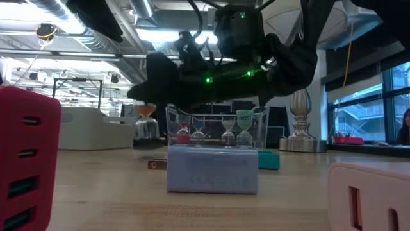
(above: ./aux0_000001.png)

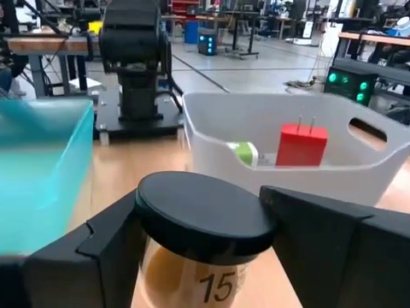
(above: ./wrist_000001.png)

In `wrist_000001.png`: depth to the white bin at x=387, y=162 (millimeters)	245
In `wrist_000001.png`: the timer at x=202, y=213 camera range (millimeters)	81
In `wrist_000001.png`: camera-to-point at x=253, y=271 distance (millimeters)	207
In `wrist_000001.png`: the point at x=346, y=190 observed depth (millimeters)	254
